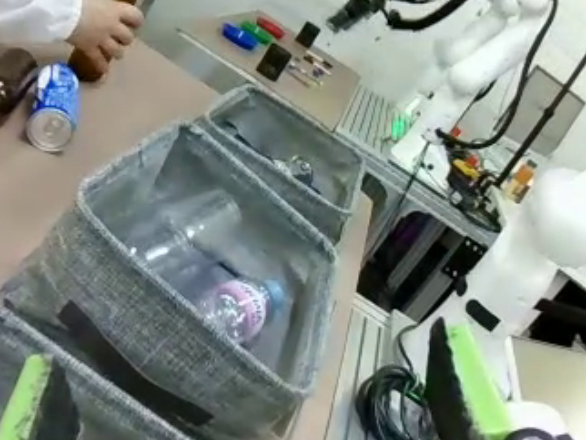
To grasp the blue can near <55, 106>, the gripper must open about 5.2 cm.
